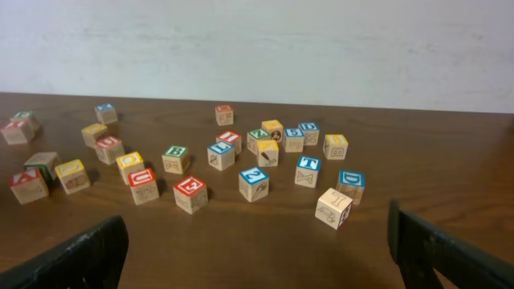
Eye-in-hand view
Since the blue-lettered cube seen at (x=254, y=179) won't move, the yellow-topped cube seen at (x=131, y=164) must go to the right in the image to meet it.
As seen in the photo, from the red-lettered cube seen at (x=189, y=189) the gripper is off to the right.
